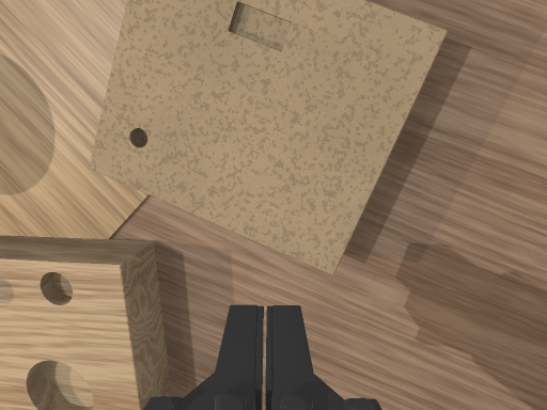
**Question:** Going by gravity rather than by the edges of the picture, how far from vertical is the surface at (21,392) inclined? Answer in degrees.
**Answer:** 89°

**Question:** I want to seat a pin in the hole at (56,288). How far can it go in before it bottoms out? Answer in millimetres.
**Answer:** 11 mm

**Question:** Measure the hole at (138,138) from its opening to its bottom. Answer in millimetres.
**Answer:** 14 mm

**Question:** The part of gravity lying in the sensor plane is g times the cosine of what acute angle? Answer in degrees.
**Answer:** 70°

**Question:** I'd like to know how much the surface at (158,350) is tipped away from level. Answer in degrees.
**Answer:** 90°

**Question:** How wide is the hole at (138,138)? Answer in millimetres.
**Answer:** 10 mm

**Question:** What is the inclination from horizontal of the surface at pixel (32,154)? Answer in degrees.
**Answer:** 0°

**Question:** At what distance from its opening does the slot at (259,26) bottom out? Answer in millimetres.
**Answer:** 5 mm

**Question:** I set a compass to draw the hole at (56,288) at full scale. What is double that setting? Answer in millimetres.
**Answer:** 20 mm

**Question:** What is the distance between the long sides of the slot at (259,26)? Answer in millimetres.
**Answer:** 13 mm

